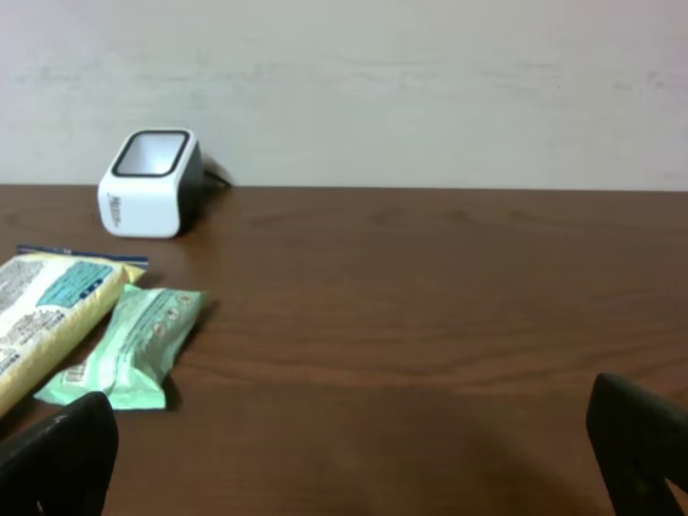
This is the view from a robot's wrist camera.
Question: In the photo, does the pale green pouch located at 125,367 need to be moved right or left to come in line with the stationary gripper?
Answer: right

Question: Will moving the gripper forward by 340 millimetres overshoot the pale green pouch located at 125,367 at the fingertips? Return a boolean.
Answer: true

